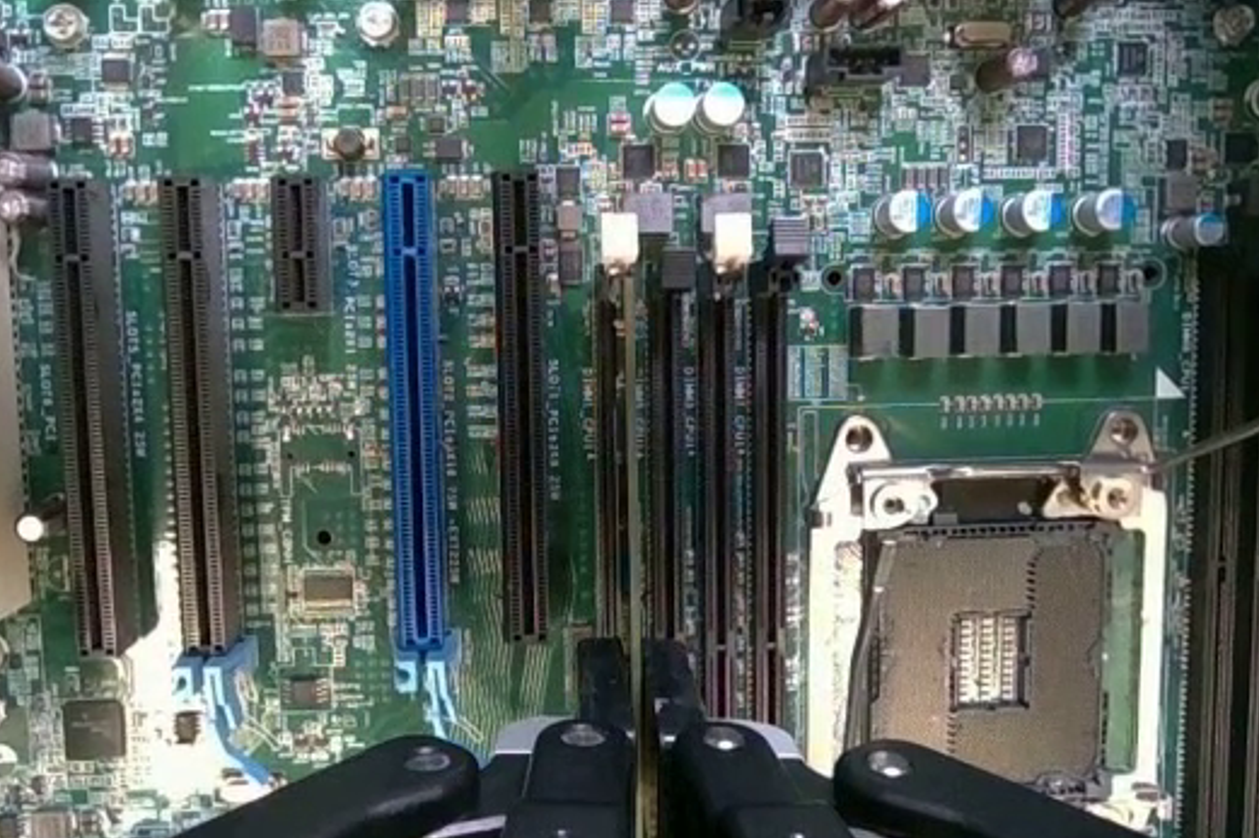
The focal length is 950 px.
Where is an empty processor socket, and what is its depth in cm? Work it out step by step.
Location: (987, 638)
Endpoints: (809, 611), (1157, 620)
Apparent size = sqrt((1157 - 809)^2 + (620 - 611)^2) = 348 px
True size ≈ 7.6 cm
Depth = focal length * true size / apparent size = 950 * 7.6 / 348 = 20.7 cm
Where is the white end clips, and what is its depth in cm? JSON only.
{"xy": [617, 237], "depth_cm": 17.0}
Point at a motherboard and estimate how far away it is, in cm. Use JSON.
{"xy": [329, 520], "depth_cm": 18.9}
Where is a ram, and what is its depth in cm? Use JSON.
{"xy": [631, 421], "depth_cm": 18.6}
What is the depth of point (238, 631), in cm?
18.7
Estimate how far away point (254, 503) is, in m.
0.189
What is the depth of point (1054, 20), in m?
0.189
